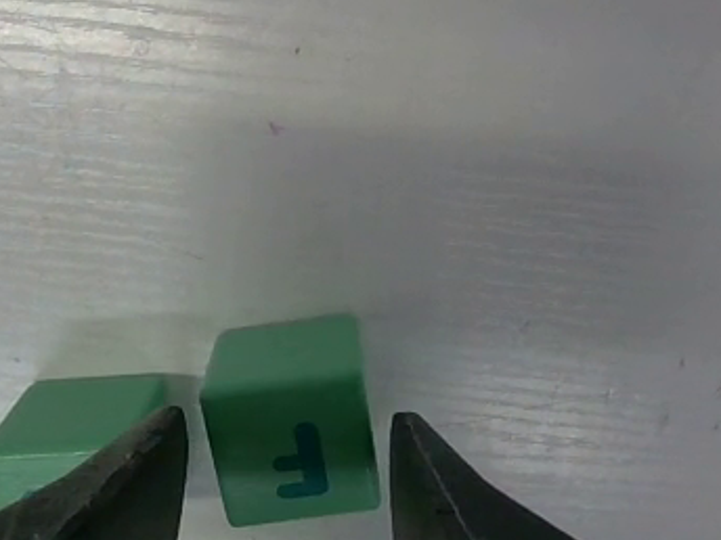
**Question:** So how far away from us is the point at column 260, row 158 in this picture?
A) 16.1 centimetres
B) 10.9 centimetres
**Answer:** A) 16.1 centimetres

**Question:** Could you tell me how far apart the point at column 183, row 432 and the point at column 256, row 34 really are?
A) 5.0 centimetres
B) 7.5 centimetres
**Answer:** B) 7.5 centimetres

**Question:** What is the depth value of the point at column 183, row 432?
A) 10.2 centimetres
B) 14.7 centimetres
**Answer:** B) 14.7 centimetres

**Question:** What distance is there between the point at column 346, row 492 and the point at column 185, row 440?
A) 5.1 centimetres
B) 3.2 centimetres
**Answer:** B) 3.2 centimetres

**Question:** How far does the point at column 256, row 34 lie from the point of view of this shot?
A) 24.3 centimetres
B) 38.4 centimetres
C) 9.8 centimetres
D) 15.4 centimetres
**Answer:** D) 15.4 centimetres

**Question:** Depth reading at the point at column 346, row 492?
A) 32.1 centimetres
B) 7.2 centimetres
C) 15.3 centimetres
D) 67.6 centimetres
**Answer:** C) 15.3 centimetres

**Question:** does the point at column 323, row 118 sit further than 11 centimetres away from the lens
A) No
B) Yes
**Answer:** B) Yes

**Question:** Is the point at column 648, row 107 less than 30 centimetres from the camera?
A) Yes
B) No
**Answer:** A) Yes

